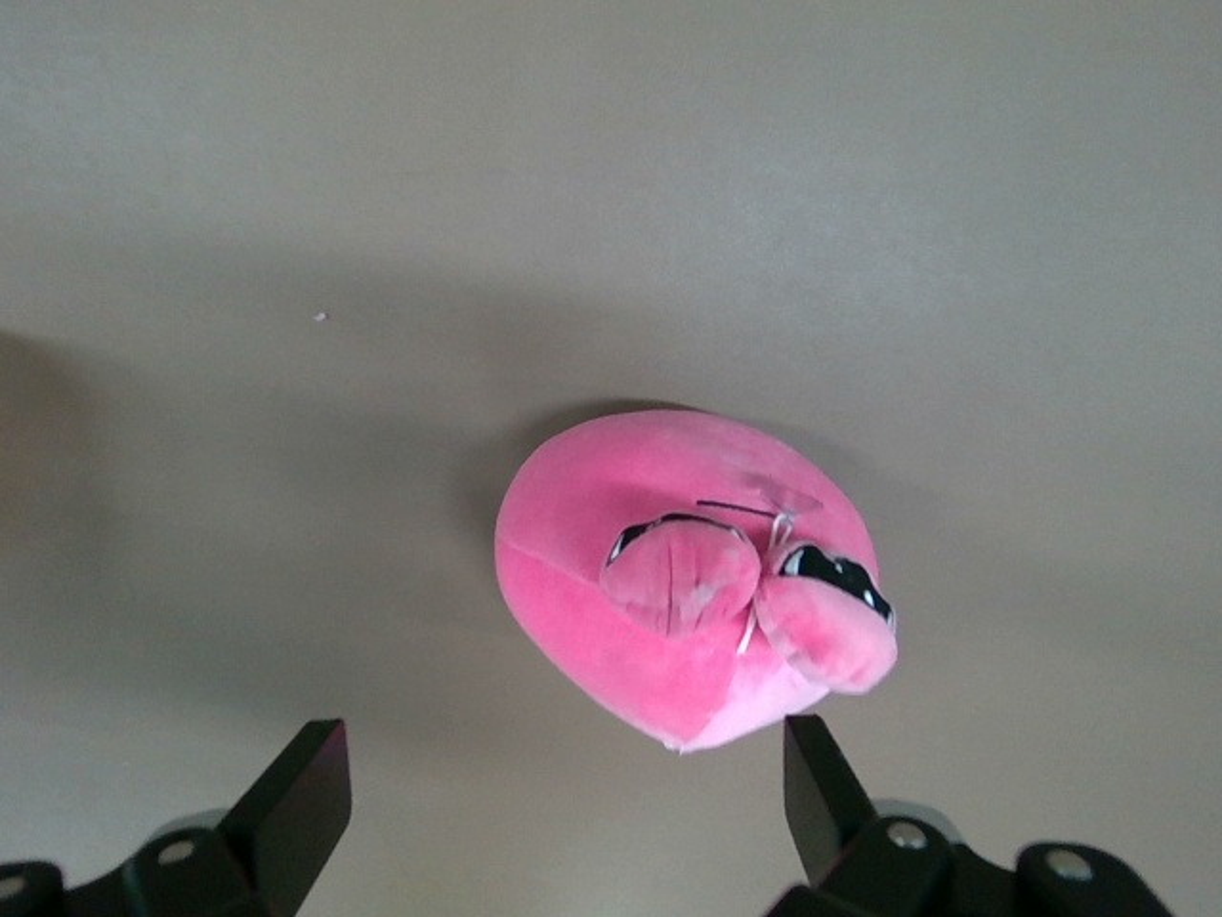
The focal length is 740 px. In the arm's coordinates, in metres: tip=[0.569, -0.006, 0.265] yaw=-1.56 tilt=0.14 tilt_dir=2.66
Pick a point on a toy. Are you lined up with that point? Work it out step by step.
Toy: at (684, 564)
Going straight down, the gripper lands at: (601, 561)
Offset right in the image ≈ 0.029 m
Offset up in the image ≈ 0.005 m
Image right, in the arm's axes = (cos(yaw), sin(yaw)) = (cos(-1.56), sin(-1.56)) = (0.011, -1.000)
Image up, in the arm's axes = (-sin(yaw), cos(yaw)) = (1.000, 0.011)
Move = offset right × image right + offset up × image up = 0.029 × (0.011, -1.000) + 0.005 × (1.000, 0.011) = (0.005, -0.029) m
New position = tip + move = (0.569, -0.006) + (0.005, -0.029) = (0.574, -0.035) m
Length of the move = √(0.005² + (-0.029)²) = 0.029 m
Lined up (within 0.02 m)? 0.029 ≥ 0.02, so no
